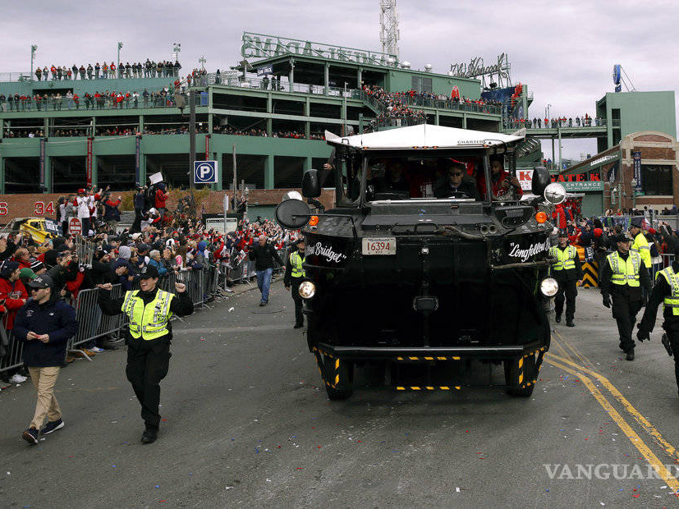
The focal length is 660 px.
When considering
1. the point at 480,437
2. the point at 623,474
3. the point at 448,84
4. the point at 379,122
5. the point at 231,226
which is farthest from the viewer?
the point at 448,84

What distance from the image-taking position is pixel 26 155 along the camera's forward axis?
5230cm

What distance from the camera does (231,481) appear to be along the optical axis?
17.9 feet

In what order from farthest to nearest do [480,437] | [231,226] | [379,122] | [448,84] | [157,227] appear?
[448,84] → [379,122] → [231,226] → [157,227] → [480,437]

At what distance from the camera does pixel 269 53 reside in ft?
197

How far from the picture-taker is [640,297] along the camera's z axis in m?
10.5

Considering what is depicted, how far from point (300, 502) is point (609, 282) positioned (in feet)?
24.7

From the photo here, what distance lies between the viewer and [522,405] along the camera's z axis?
7.60m

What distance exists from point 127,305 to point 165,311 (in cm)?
42

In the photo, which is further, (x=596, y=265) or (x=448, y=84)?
(x=448, y=84)

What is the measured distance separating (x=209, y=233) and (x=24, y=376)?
12.4 meters

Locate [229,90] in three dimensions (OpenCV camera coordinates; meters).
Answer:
(-9.00, -13.40, 54.06)

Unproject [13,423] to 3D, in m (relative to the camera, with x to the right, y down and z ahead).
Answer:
(-3.76, 1.94, 7.61)

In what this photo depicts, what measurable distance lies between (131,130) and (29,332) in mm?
49157

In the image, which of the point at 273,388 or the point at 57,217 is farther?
the point at 57,217

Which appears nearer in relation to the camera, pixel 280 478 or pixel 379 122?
pixel 280 478

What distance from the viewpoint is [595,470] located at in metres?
5.53

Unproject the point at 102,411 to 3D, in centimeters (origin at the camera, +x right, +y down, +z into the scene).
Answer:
(-285, 189, 793)

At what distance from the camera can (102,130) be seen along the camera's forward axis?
54.7m

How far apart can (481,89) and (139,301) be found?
73269 mm

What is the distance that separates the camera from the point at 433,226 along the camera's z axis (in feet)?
21.8

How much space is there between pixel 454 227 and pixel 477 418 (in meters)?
2.15

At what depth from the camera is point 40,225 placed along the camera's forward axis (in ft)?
62.8
